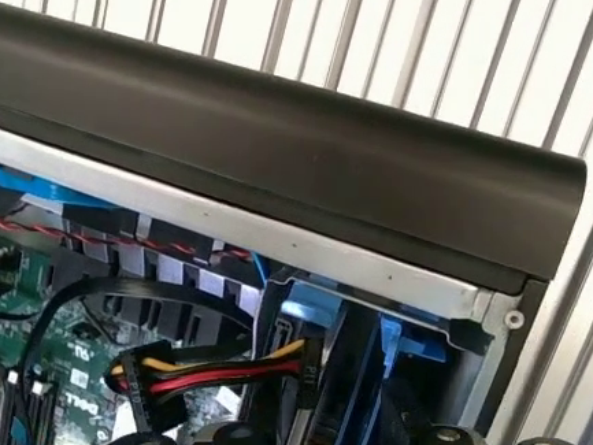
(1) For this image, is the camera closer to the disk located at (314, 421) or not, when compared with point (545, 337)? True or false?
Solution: true
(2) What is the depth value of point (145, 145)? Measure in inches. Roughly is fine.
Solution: 6
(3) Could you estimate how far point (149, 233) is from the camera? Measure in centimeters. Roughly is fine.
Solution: 23
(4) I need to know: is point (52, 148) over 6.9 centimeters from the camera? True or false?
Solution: true
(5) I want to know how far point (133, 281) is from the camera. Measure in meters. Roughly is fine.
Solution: 0.22
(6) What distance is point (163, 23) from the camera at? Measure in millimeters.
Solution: 333
